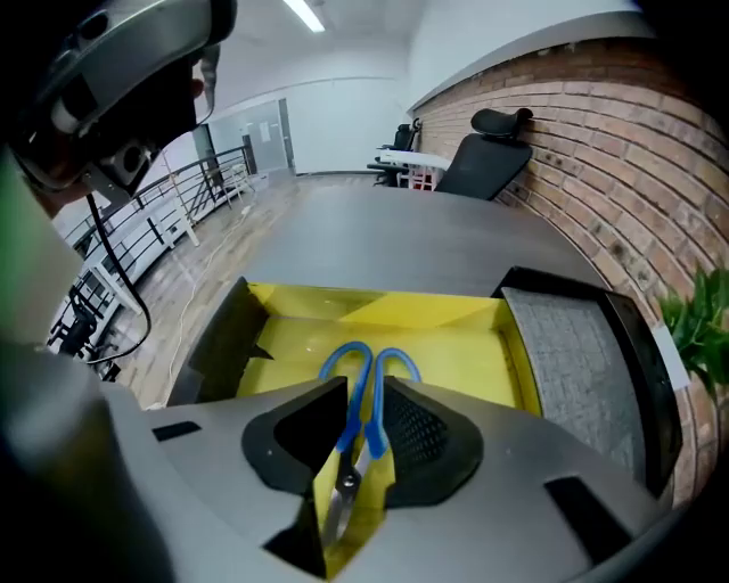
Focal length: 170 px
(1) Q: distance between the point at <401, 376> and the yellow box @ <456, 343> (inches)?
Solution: Roughly 2.3 in in a straight line.
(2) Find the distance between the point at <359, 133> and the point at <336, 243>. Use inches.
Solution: That's roughly 160.9 in.
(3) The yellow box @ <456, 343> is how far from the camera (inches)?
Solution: It's about 5.4 in away.
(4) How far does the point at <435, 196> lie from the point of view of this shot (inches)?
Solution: Close to 16.1 in.
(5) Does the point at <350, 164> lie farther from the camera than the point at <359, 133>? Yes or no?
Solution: Yes
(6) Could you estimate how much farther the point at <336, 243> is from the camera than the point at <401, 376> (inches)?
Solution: Just about 4.9 in.
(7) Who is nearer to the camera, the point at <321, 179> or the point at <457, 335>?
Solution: The point at <457, 335> is closest.
